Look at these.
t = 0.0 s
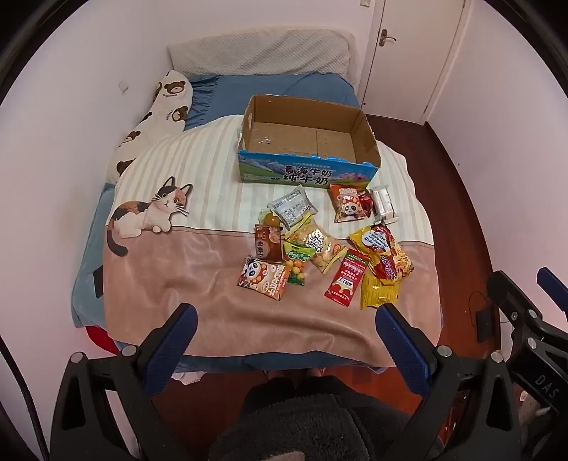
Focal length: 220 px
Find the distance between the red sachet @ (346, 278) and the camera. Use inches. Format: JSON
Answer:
{"answer_in": 17.8}
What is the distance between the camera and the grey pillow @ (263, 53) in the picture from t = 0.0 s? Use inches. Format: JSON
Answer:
{"answer_in": 47.2}
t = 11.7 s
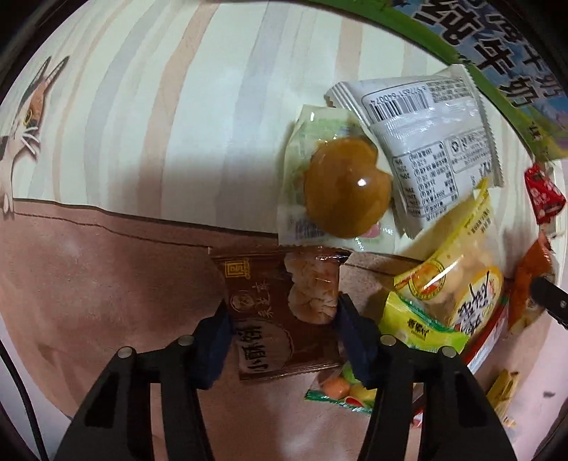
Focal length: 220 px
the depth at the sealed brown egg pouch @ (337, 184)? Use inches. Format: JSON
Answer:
{"answer_in": 3.1}
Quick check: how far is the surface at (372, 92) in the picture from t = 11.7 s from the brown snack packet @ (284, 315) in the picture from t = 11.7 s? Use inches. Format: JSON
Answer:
{"answer_in": 4.1}
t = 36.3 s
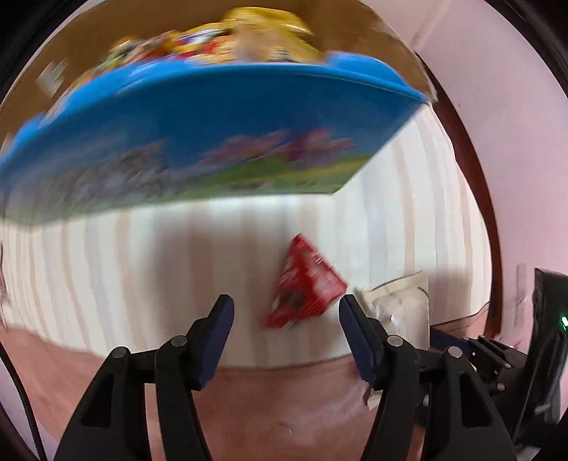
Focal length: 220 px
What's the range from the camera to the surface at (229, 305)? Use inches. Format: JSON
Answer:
{"answer_in": 4.2}
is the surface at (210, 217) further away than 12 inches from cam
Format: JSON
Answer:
{"answer": false}
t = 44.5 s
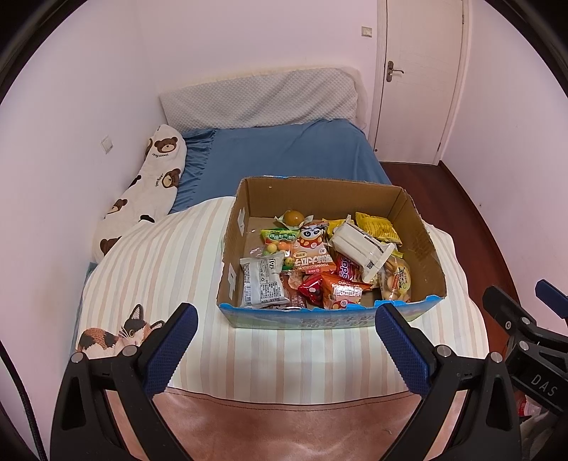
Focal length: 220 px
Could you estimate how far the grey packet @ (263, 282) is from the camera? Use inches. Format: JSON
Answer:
{"answer_in": 13.3}
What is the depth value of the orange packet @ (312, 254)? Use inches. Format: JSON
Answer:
{"answer_in": 15.3}
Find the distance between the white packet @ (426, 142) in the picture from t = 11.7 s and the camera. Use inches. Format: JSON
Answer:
{"answer_in": 2.9}
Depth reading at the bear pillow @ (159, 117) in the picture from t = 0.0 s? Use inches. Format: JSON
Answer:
{"answer_in": 41.0}
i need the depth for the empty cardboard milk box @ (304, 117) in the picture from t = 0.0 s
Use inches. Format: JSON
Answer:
{"answer_in": 22.0}
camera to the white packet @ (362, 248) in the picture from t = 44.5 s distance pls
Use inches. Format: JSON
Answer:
{"answer_in": 13.1}
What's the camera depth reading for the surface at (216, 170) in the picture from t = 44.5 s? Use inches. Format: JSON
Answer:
{"answer_in": 47.0}
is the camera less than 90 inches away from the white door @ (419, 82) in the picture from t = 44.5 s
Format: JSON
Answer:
{"answer": true}
